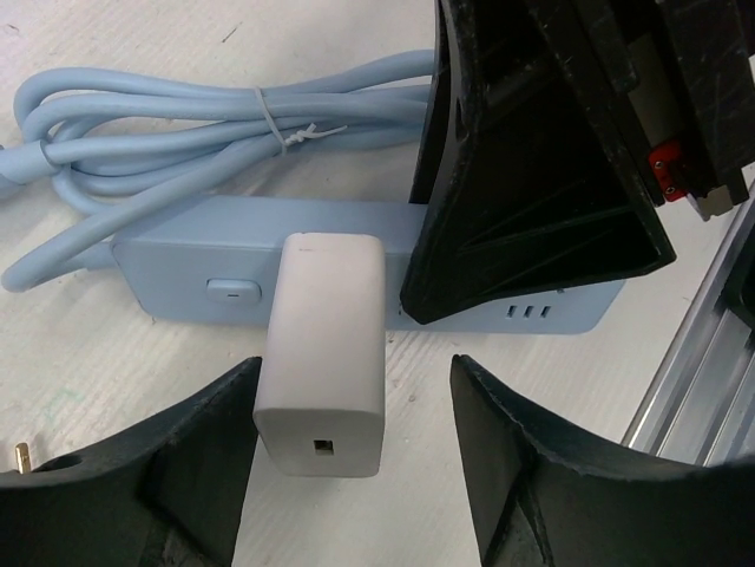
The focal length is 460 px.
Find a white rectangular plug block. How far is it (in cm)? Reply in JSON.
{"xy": [325, 343], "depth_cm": 12.5}
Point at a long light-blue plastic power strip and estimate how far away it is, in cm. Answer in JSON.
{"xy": [189, 278], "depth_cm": 16.1}
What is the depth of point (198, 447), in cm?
9.2
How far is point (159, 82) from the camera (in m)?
0.166
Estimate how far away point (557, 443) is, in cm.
7.9
